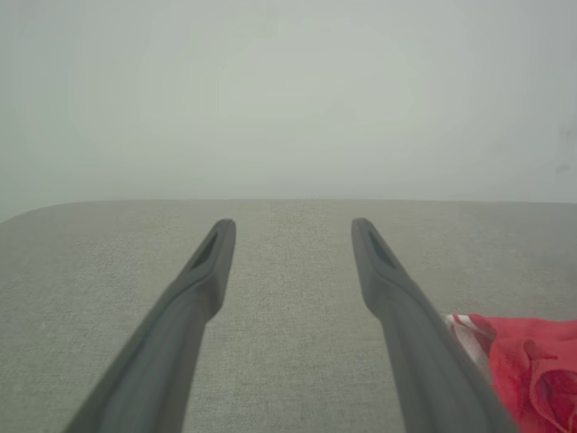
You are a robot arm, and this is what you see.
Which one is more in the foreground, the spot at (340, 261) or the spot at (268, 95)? Closer: the spot at (340, 261)
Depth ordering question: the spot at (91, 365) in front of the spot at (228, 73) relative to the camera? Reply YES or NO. YES
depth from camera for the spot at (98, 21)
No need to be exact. 0.50 m from the camera.
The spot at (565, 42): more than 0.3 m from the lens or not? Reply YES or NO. YES
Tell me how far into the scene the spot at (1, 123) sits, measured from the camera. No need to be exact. Its depth is about 0.58 m.
